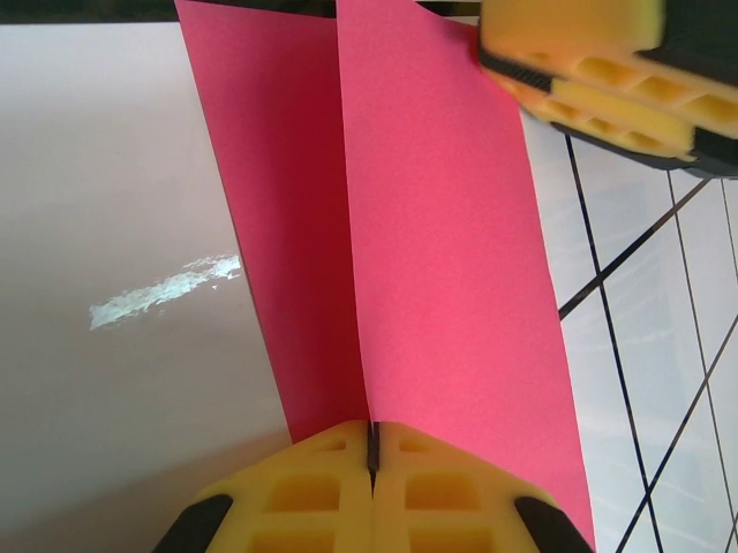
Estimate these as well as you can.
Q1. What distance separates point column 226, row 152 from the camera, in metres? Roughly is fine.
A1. Around 0.08 metres.

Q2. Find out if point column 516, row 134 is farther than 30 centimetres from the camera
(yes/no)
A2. No.

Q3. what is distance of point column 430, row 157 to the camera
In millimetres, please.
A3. That's 111 millimetres.

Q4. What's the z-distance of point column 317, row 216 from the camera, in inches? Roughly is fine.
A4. The depth is 4 inches.

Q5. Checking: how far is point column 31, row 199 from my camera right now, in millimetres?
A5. Roughly 64 millimetres from the viewpoint.

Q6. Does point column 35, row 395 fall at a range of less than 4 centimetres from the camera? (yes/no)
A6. No.

